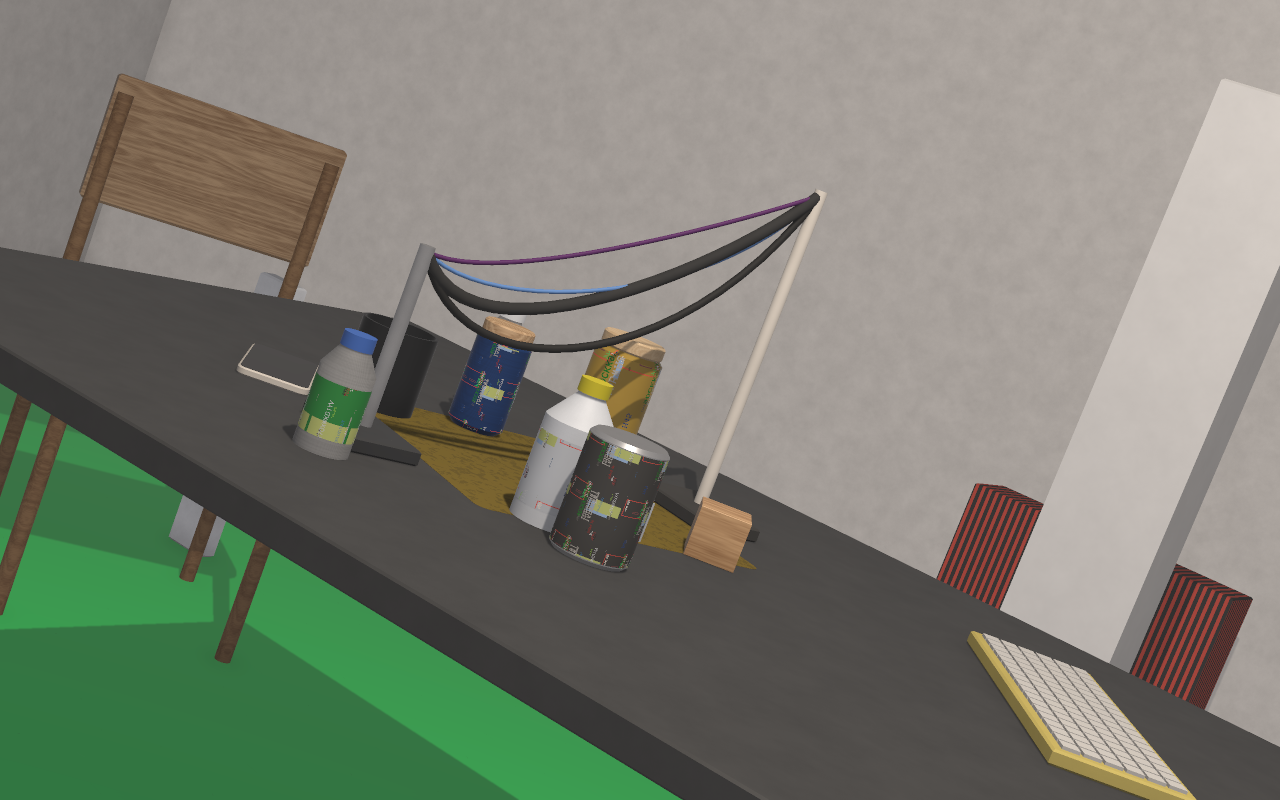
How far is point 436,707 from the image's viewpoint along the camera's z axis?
3.265m

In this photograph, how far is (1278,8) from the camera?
4932mm

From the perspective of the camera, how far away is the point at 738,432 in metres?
5.451

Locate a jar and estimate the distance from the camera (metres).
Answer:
(491, 379), 1.944 metres

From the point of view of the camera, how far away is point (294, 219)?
10.924ft

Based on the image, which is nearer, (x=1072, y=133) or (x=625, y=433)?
(x=625, y=433)

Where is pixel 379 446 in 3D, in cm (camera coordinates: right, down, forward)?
(-23.5, 4.2, 166.4)

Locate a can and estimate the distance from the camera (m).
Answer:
(609, 498), 1.559 m

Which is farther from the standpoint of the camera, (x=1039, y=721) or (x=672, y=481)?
(x=672, y=481)

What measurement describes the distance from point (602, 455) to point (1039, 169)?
3.830 metres

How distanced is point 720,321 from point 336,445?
3.910m

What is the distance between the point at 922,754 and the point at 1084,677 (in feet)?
1.573

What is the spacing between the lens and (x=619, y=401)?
194.7 centimetres

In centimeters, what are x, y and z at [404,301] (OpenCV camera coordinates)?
(-21.6, -9.0, 168.8)

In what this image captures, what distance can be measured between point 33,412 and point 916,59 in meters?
2.623

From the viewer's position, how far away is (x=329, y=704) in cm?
308.6

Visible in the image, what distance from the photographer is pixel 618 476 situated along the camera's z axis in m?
1.556

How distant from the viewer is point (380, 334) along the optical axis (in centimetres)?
185.8

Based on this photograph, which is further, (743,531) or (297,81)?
(297,81)
